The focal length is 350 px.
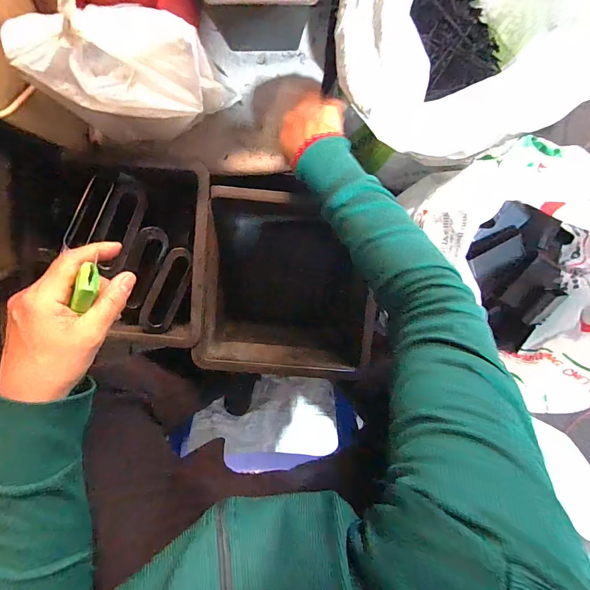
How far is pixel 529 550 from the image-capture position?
16.9 centimetres

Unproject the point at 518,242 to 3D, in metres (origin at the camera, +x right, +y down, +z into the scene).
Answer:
(0.395, -0.093, 0.644)

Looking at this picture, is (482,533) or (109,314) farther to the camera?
(109,314)

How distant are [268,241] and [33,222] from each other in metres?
0.419

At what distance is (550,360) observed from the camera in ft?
1.837

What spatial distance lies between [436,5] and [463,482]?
785 millimetres

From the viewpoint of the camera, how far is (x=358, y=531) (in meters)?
0.215

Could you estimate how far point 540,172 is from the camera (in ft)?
1.538

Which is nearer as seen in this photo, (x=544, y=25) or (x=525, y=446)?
(x=525, y=446)

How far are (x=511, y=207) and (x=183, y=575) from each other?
2.250ft

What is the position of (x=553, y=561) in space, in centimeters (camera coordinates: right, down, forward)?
(11.8, 12.2, 16.8)

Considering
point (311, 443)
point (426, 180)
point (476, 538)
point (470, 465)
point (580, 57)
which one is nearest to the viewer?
point (476, 538)

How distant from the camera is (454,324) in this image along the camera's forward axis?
30.6 centimetres

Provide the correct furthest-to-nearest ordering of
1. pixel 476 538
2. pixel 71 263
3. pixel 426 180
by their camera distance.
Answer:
pixel 426 180, pixel 71 263, pixel 476 538

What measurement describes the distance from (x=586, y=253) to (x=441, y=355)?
0.532 meters

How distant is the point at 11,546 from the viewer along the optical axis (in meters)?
0.268

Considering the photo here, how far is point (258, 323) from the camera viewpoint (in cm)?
66.9

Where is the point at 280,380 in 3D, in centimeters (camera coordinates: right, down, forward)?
(-4.5, 24.9, 103.2)

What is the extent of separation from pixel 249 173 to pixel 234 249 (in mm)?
202

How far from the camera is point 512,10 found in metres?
0.561

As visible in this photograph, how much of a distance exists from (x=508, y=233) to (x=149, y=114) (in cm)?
60.7

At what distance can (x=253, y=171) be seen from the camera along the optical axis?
524mm

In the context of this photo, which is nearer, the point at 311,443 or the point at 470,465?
the point at 470,465
